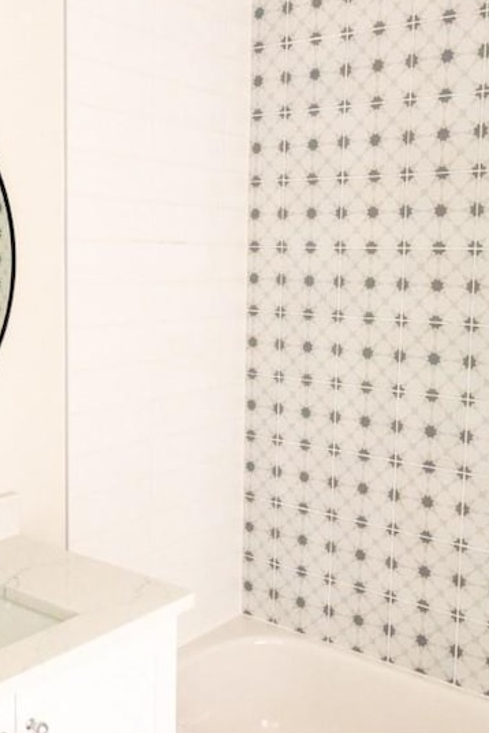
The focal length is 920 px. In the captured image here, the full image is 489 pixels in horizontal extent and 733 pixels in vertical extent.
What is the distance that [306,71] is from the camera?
260 centimetres

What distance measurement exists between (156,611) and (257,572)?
1223 millimetres

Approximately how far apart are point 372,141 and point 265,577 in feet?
4.36

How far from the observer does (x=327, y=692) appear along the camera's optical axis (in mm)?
2663

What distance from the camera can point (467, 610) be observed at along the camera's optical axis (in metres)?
2.45

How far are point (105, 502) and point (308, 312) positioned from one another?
0.81 metres

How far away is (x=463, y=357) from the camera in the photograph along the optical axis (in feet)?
7.85

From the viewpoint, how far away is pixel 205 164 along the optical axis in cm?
257

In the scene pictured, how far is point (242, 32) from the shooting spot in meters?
2.67

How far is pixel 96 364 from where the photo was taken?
225 centimetres

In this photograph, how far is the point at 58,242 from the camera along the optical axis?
2.11 metres

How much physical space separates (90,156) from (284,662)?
156 centimetres

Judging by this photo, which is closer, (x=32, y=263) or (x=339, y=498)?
(x=32, y=263)

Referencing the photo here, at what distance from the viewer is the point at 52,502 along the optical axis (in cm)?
216

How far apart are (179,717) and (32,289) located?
125 cm

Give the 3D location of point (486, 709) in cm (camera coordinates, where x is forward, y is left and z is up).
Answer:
(240, -61, -87)

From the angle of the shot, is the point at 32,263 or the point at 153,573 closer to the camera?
the point at 32,263

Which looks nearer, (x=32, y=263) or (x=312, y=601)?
(x=32, y=263)

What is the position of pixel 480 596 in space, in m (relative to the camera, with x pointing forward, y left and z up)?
(2.42, -0.60, -0.59)

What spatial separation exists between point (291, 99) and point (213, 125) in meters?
0.24

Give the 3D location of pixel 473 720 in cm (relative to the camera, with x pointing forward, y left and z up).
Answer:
(242, -58, -90)
